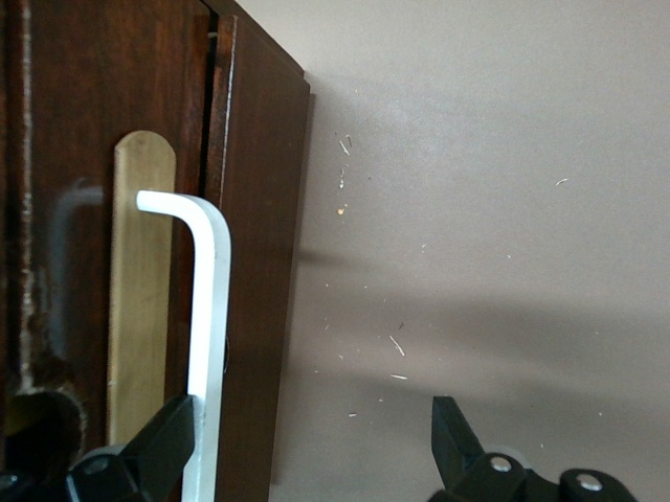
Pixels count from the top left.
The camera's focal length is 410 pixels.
Would taping a card over the left half of the image leave the white loop handle seen at x=209, y=314 mostly uncovered? -> No
If you had to point to where the white loop handle seen at x=209, y=314 is, would you point right or left of centre? -> Left
